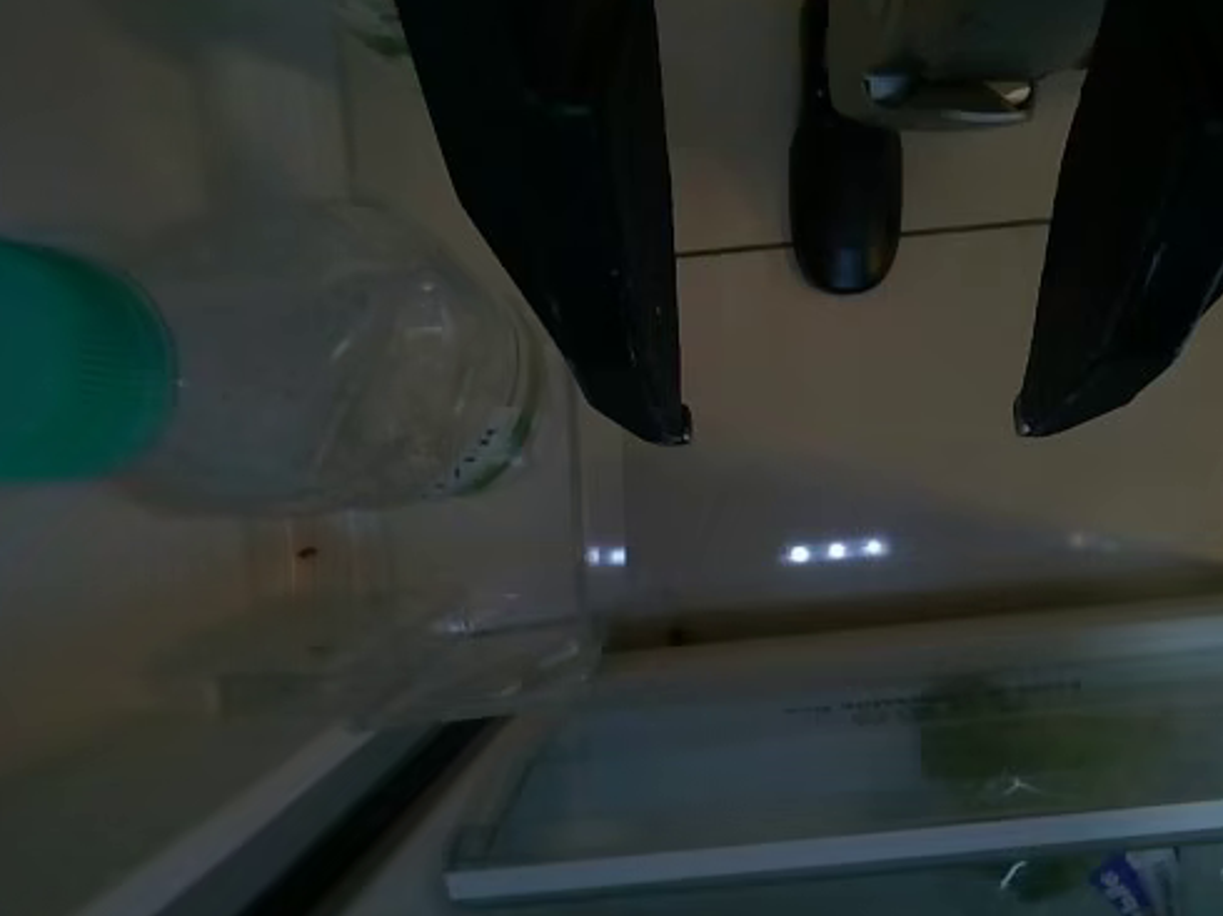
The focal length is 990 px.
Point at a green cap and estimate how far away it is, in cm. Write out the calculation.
Location: (66, 340)
Opposite edges: (68, 255), (68, 477)
Size in pixels = 477 - 255 = 222 px
True size: about 3.0 cm
Depth = focal length * true size / size in pixels = 990 * 3.0 / 222 = 13.4 cm
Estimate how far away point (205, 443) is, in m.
0.155
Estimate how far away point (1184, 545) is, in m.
0.699
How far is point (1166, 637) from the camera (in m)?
0.616
